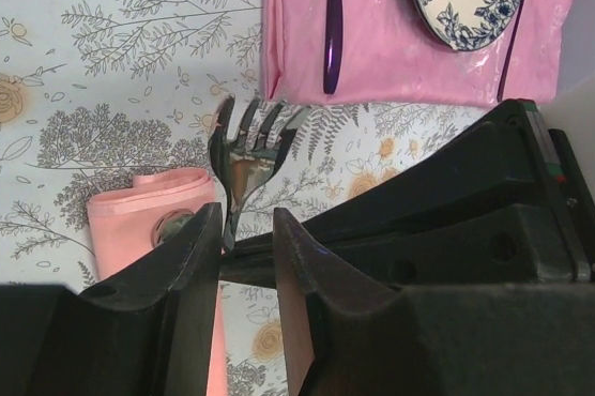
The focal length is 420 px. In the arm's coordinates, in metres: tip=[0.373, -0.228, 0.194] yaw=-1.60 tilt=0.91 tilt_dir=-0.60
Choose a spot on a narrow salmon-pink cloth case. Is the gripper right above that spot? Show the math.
Narrow salmon-pink cloth case: pixel (125, 216)
Going straight down, the gripper lands at: (107, 158)
Offset right in the image ≈ 0.004 m
Offset up in the image ≈ -0.037 m
Image right, in the arm's axes = (cos(yaw), sin(yaw)) = (cos(-1.60), sin(-1.60)) = (-0.029, -1.000)
Image up, in the arm's axes = (-sin(yaw), cos(yaw)) = (1.000, -0.029)
Move = offset right * image right + offset up * image up = 0.004 * (-0.029, -1.000) + (-0.037) * (1.000, -0.029) = (-0.037, -0.003) m
Goal = tip + move = (0.373, -0.228) + (-0.037, -0.003) = (0.336, -0.231) m
Distance to move = sqrt((-0.037)^2 + (-0.003)^2) = 0.037 m
Lined up (within 0.02 m)? 0.037 >= 0.02, so no
